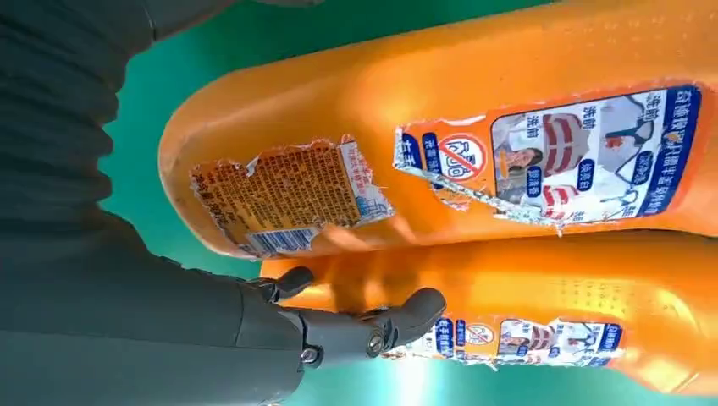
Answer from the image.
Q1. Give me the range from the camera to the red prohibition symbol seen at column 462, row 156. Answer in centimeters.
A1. About 11.7 cm.

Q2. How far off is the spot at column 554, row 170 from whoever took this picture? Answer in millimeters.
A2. Somewhere near 114 mm.

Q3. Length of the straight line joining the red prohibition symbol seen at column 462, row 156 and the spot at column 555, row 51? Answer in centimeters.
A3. 3.8 cm

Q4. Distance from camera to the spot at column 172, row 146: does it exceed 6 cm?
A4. Yes.

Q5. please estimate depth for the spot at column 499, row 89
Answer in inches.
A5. Approximately 4.2 in.

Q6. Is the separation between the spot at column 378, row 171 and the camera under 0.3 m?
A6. Yes.

